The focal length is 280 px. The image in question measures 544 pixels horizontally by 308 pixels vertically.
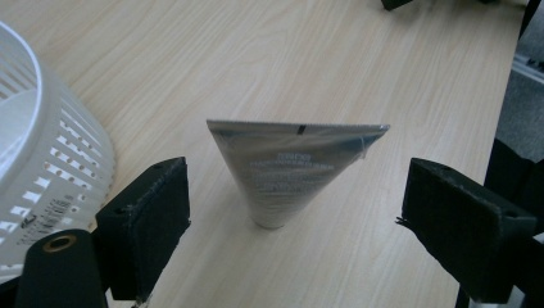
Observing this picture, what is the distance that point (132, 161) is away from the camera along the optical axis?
230mm

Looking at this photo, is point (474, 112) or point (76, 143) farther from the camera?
point (474, 112)

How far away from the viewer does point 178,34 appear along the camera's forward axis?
28.2 cm

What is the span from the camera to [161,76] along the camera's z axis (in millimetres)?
262

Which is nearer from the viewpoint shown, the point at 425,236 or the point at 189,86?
the point at 425,236

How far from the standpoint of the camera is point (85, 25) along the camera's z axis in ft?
0.908

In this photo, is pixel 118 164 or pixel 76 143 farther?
pixel 118 164

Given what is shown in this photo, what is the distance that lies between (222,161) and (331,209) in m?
0.100

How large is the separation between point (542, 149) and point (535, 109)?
0.172m

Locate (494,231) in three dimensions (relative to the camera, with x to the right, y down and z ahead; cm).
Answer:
(5.3, 1.8, 6.5)

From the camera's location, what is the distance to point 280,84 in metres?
0.270

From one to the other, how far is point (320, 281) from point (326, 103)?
15.7cm

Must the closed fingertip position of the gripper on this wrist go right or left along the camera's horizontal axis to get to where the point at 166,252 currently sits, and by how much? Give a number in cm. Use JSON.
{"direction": "left", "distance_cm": 4.2}

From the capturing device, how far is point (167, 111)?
0.818ft

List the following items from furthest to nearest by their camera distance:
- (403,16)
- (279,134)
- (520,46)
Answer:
(520,46)
(403,16)
(279,134)

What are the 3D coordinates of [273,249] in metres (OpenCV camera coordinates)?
(0.002, 0.074, 0.214)

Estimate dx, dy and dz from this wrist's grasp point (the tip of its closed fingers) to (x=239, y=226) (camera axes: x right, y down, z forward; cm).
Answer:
(-3.5, 5.1, 10.6)

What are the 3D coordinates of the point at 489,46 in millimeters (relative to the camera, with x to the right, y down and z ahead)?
(246, -120, 310)

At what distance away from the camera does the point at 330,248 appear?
0.217 m

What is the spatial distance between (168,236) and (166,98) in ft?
0.647

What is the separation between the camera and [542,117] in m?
1.073

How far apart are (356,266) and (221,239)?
10.6 centimetres

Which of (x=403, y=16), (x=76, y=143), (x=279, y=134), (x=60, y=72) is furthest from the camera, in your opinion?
(x=403, y=16)

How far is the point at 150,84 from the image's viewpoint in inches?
10.16

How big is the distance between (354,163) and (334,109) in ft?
0.183

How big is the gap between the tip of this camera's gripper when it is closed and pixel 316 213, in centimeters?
12.5

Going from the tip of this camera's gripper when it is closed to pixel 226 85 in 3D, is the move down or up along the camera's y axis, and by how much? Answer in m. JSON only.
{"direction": "up", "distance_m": 0.071}
